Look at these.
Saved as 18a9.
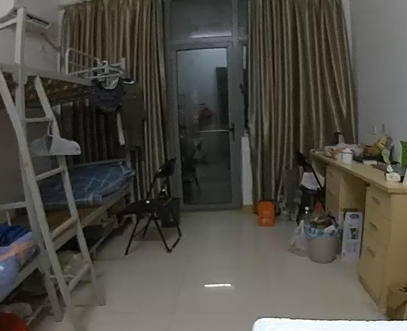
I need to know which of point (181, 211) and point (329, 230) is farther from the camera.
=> point (181, 211)
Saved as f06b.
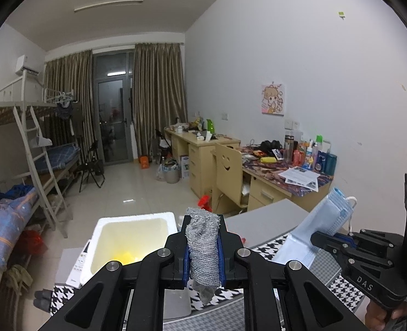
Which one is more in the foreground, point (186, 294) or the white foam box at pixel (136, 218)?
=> point (186, 294)
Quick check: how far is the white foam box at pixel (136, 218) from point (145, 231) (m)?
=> 0.03
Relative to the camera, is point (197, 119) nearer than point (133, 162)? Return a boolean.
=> True
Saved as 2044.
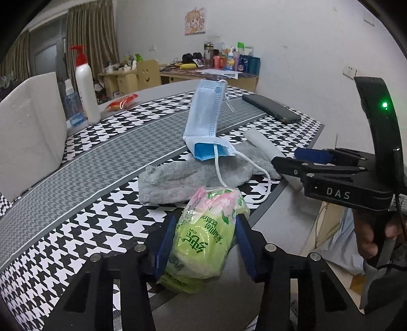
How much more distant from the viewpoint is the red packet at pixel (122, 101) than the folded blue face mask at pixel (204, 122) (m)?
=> 0.10
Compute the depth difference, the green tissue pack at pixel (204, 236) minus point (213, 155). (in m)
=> -0.05
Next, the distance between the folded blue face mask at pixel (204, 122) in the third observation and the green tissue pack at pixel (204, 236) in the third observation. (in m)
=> 0.16
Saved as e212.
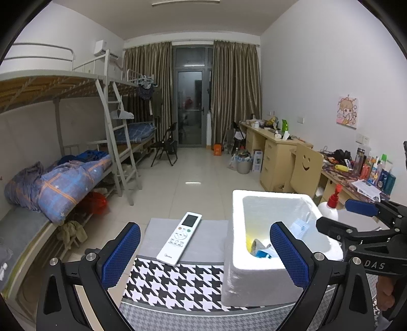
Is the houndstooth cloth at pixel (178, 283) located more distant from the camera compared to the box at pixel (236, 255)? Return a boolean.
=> True
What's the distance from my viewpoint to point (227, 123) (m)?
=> 3.47
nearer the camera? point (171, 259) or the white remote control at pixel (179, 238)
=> point (171, 259)
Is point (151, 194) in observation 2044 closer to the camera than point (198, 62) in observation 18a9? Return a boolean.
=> True
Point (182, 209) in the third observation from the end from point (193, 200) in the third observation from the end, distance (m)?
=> 0.25
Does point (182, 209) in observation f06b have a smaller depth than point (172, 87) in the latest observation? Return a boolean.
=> True
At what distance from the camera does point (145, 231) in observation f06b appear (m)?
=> 0.33
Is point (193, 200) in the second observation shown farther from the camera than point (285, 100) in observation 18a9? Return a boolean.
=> False
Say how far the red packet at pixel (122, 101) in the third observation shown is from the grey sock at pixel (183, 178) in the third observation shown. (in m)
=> 0.31
